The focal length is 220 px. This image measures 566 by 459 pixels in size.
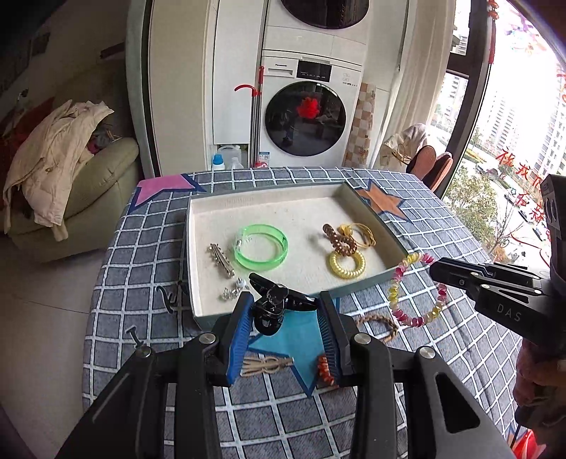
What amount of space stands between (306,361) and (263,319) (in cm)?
13.2

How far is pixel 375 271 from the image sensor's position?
29.7 cm

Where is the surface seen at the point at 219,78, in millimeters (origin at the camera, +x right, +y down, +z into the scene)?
(-365, -905, 917)

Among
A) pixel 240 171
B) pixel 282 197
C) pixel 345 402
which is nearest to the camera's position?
pixel 345 402

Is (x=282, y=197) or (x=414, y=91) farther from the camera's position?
(x=414, y=91)

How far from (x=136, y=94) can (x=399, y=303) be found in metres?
1.194

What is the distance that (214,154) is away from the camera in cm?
121.8

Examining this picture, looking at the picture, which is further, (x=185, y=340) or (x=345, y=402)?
(x=185, y=340)

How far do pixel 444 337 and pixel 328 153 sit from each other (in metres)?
1.328

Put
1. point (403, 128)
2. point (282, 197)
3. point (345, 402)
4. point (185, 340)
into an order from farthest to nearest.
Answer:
point (403, 128) → point (282, 197) → point (185, 340) → point (345, 402)

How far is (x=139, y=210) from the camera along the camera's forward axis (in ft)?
1.132

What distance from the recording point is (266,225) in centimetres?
31.5

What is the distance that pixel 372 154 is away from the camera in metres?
1.454

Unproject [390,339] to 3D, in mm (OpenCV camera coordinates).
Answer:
(126, 118, 222)

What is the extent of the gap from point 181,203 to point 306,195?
23.5cm

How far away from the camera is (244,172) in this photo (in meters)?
0.453

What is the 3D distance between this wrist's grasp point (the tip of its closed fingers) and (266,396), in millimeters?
126

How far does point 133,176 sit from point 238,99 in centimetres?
71.3

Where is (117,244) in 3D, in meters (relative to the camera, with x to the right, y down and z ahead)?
(-0.276, 0.004, 0.282)

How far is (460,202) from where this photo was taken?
3.323m

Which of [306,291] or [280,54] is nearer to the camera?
[306,291]

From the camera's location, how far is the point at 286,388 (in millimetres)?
182

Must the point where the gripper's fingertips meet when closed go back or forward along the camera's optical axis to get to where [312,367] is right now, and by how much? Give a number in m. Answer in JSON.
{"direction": "forward", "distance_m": 0.070}

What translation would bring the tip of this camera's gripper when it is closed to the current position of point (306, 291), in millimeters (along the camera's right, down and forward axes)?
(26, 27, 133)

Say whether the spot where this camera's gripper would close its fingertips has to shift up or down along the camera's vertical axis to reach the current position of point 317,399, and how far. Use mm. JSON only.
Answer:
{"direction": "down", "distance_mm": 123}

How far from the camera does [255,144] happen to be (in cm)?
113.4

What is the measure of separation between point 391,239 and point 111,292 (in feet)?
1.383
